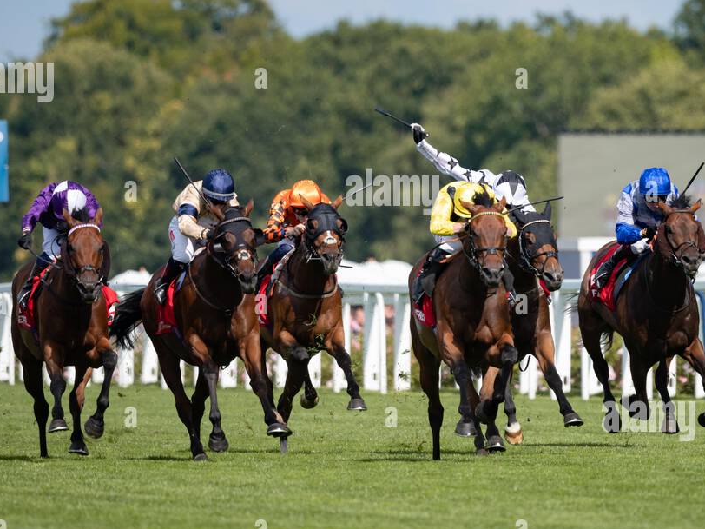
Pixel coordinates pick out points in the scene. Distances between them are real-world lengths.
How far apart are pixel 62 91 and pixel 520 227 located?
6237cm

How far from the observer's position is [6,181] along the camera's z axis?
2355 centimetres

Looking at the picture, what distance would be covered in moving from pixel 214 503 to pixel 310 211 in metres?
4.22

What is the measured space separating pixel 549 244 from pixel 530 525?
4.25m

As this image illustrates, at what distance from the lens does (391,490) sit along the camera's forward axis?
410 inches

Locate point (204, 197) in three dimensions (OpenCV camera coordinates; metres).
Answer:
(-1.04, -0.47, 13.56)

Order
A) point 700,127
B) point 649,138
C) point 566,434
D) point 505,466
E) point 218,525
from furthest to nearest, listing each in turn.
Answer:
1. point 700,127
2. point 649,138
3. point 566,434
4. point 505,466
5. point 218,525

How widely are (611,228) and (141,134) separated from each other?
24597 millimetres

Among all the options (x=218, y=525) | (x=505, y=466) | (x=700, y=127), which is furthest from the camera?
(x=700, y=127)

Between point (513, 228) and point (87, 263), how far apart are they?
2.79 m

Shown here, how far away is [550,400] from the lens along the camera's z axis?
20.0 m

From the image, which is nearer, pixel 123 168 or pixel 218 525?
pixel 218 525

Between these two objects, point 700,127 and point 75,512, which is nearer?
point 75,512

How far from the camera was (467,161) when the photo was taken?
75864 mm

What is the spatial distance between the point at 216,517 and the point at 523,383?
12260 millimetres

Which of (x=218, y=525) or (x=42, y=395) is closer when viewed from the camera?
(x=218, y=525)

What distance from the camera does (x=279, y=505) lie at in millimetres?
9735

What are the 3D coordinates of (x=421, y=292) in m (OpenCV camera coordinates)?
(0.47, 0.19, 12.97)

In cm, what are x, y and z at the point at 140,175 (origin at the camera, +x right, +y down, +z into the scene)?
(-794, -331, 7189)

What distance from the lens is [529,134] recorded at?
77.0 meters

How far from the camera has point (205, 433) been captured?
588 inches

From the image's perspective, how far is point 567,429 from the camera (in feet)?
49.6

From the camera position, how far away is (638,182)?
14.2 meters
